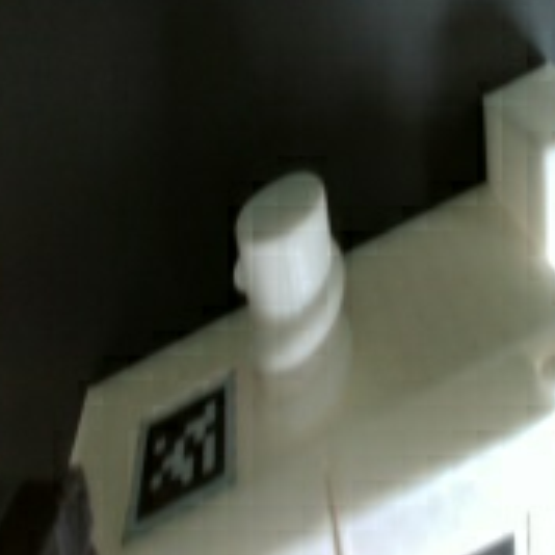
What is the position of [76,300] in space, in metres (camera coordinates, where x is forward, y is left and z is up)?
(0.138, 0.054, -0.003)

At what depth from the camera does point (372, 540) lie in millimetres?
94

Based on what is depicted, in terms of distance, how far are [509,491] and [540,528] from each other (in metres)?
0.010

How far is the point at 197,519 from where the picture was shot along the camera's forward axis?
10.1 centimetres

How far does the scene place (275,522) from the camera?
95 millimetres

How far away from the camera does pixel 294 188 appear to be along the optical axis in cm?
10.6

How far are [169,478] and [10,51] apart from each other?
0.069m

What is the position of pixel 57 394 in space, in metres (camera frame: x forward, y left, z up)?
(0.144, 0.062, -0.018)

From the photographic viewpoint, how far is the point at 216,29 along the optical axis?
0.408 ft

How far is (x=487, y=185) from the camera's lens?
5.51 inches

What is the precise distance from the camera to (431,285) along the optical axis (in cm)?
12.1

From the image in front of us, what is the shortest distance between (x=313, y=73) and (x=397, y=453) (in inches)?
2.44

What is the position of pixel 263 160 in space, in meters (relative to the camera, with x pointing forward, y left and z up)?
(0.134, 0.004, 0.018)

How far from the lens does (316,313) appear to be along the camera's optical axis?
0.101 meters

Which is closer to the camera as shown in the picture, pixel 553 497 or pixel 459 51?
pixel 553 497

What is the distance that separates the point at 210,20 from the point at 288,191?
0.121 ft

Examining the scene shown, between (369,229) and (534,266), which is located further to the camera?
(369,229)

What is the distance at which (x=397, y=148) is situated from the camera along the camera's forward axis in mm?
137

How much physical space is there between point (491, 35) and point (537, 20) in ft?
0.045

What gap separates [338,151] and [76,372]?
0.266ft

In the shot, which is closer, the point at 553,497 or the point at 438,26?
the point at 553,497
